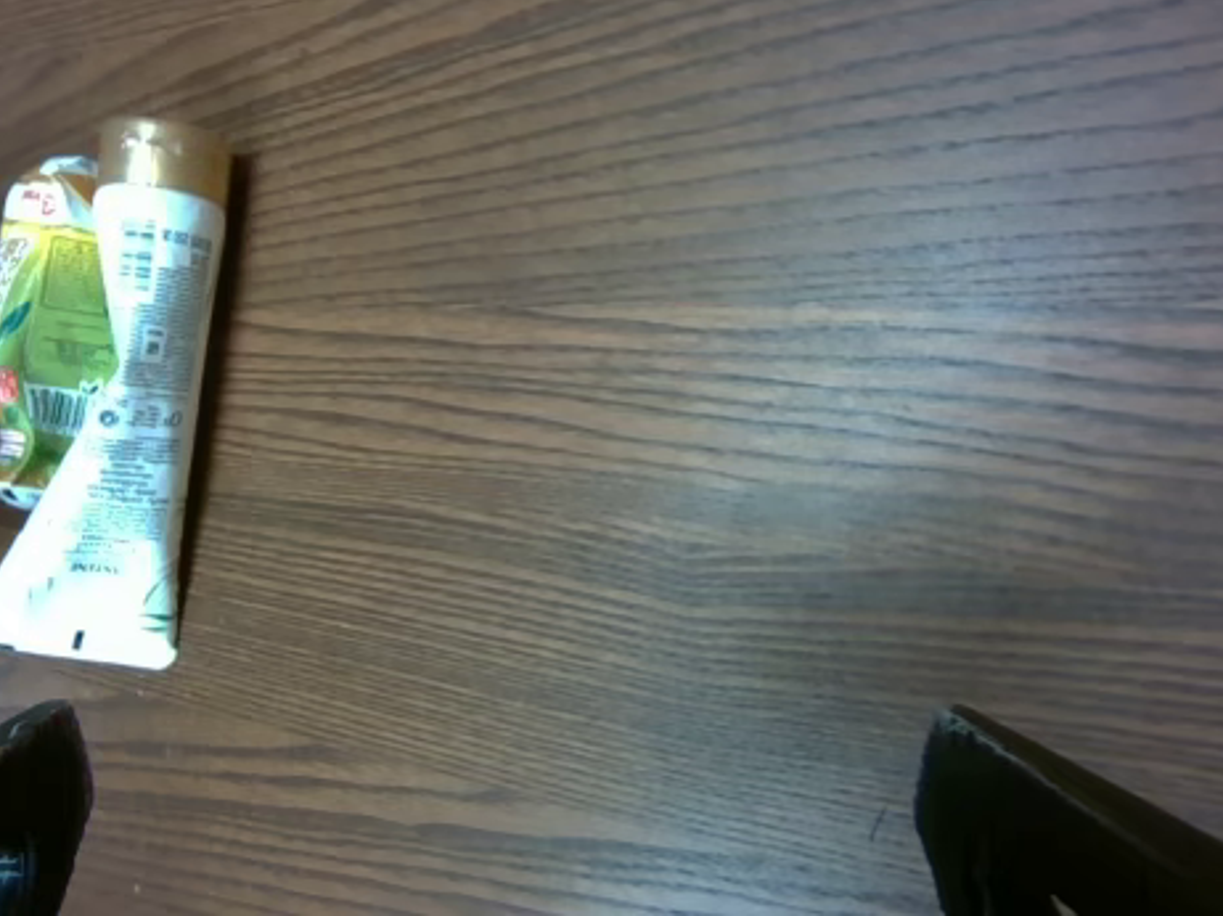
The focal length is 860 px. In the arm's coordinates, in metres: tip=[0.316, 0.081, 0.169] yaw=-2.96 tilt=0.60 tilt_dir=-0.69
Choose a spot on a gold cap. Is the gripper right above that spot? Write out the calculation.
Gold cap: pixel (154, 152)
Where the gripper would land: (742, 563)
Gap right in the picture ~ -0.200 m
Gap up in the picture ~ 0.141 m
Picture right, in the arm's axes = (cos(yaw), sin(yaw)) = (cos(-2.96), sin(-2.96)) = (-0.984, -0.181)
Picture up, in the arm's axes = (-sin(yaw), cos(yaw)) = (0.181, -0.984)
Move = gap right * picture right + gap up * picture up = -0.200 * (-0.984, -0.181) + 0.141 * (0.181, -0.984) = (0.222, -0.103) m
Goal = tip + move = (0.316, 0.081) + (0.222, -0.103) = (0.538, -0.022) m
Length of the move = sqrt(0.222**2 + (-0.103)**2) = 0.245 m
Lined up (within 0.02 m)? 0.245 >= 0.02, so no
